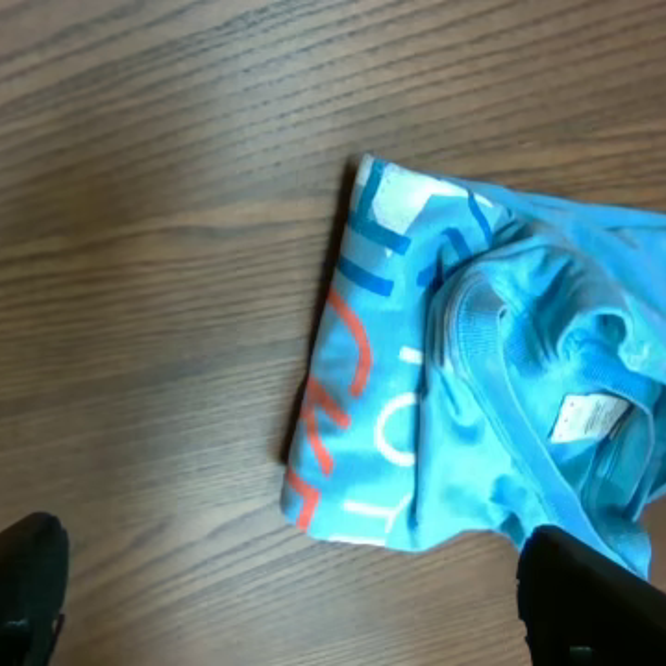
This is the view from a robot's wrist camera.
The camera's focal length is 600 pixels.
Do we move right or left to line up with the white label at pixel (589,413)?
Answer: Right.
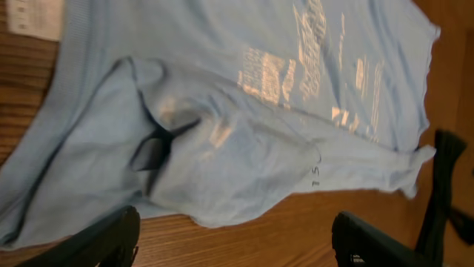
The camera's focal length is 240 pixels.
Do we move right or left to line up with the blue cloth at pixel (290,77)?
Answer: Right.
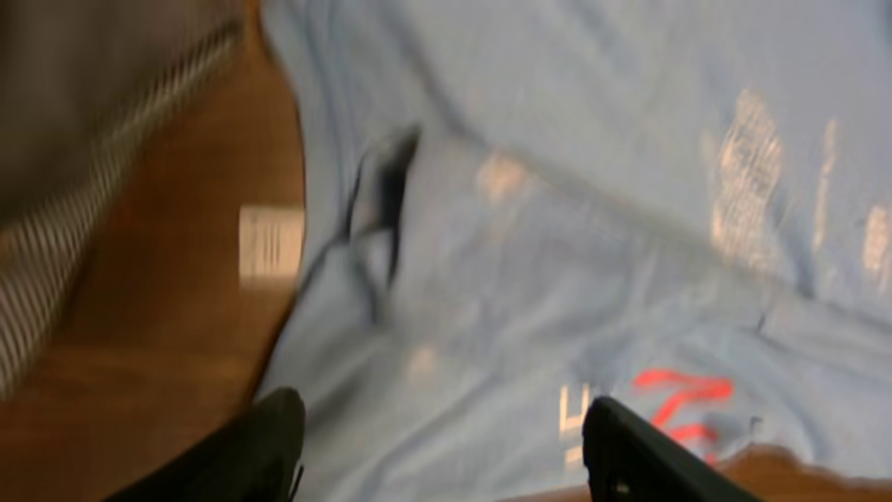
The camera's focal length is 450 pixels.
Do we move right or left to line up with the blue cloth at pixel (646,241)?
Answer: Right.
